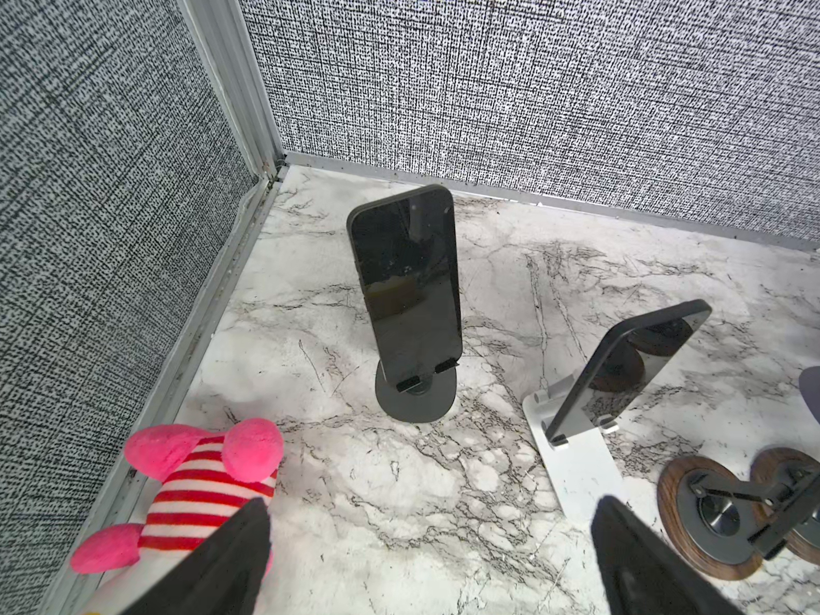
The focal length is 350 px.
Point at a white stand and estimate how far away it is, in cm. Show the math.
Location: (582, 469)
Endpoints: (545, 466), (603, 440)
Span in pixels = √((603 − 545)² + (466 − 440)²) = 64 px
Actual span ≈ 6.3 cm
Depth = focal length × actual span ÷ span in pixels = 350 × 6.3 ÷ 64 = 34.5 cm
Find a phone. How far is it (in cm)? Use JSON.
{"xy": [402, 229], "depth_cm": 22.0}
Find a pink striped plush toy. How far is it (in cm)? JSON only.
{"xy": [213, 469], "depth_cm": 24.4}
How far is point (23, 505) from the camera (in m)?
0.272
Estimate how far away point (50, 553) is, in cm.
29.7
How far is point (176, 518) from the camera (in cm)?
22.9
